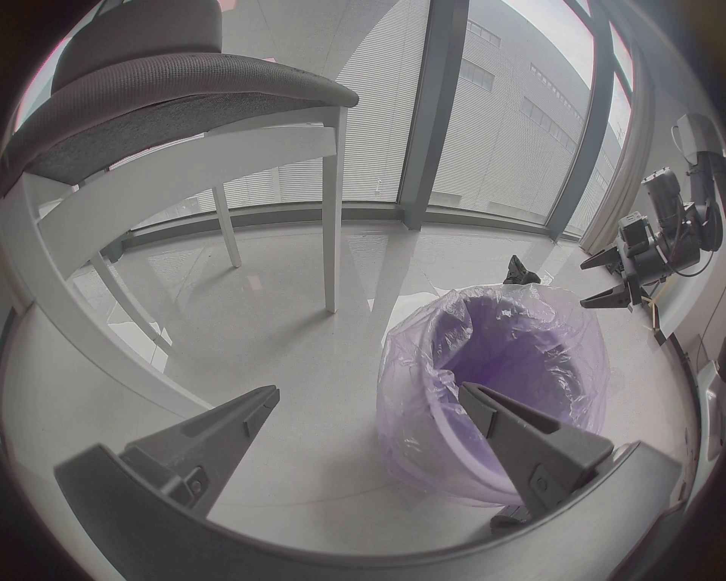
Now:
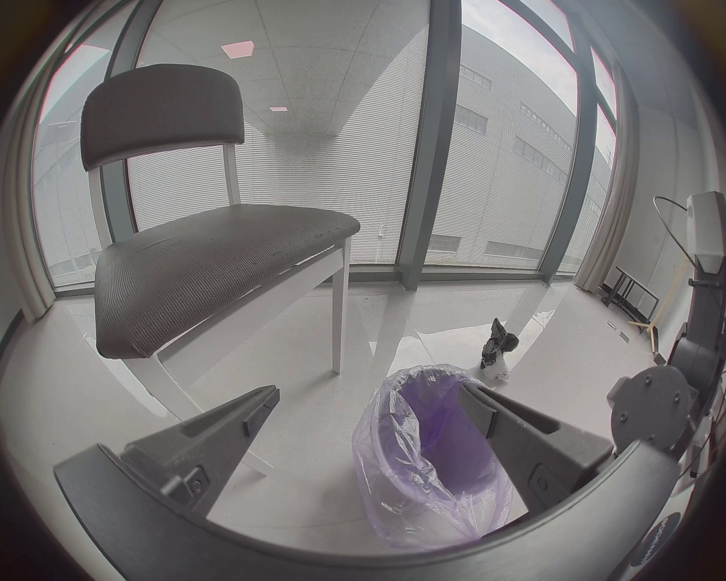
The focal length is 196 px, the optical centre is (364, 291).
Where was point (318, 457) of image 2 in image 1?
[309, 414]
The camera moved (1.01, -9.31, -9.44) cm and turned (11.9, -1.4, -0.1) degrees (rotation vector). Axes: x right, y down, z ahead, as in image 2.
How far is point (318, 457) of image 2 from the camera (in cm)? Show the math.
Same point in image 1: (309, 414)
Lens distortion: too large to triangulate
Depth by eye ≈ 36.2 cm
